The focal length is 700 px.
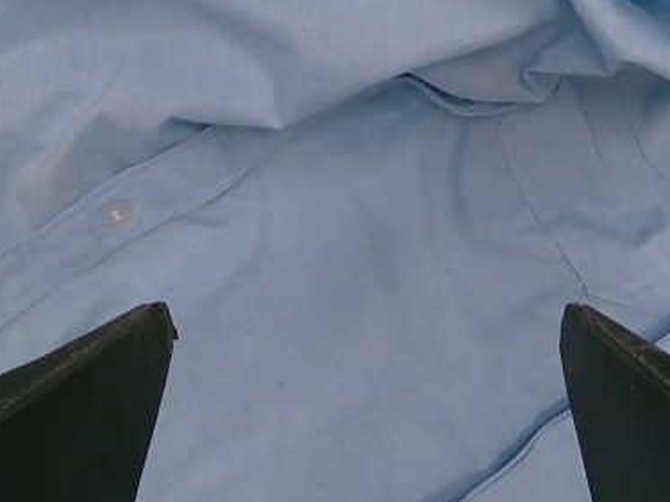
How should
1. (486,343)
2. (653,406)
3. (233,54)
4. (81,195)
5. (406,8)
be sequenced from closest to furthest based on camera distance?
(653,406) < (406,8) < (233,54) < (81,195) < (486,343)

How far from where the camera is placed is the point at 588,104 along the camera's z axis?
0.309 meters

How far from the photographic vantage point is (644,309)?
308 mm

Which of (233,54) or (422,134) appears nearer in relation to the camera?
(233,54)

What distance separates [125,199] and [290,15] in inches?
4.05

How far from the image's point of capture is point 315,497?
12.04 inches

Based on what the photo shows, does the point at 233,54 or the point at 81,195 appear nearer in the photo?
the point at 233,54

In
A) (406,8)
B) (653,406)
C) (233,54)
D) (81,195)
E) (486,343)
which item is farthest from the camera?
(486,343)

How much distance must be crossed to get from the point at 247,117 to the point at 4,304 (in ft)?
0.414

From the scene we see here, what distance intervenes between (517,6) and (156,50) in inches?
5.32

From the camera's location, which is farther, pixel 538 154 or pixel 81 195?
pixel 538 154

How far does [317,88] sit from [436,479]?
0.175 m

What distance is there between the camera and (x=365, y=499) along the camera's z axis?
0.305 m

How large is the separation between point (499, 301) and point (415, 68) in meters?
0.117

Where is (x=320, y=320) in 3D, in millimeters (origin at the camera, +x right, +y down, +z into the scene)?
(-6, 30, 309)

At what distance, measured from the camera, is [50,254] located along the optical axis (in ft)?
0.963

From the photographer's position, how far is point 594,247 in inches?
12.18

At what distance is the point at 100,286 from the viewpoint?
30.3cm

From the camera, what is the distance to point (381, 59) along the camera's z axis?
245 mm

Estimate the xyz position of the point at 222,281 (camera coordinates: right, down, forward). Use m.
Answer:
(-0.048, 0.013, 0.308)

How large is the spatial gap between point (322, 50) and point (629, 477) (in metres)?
0.187

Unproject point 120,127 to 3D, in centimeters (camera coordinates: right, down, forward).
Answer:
(-8.0, -4.6, 26.8)

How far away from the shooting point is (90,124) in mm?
268
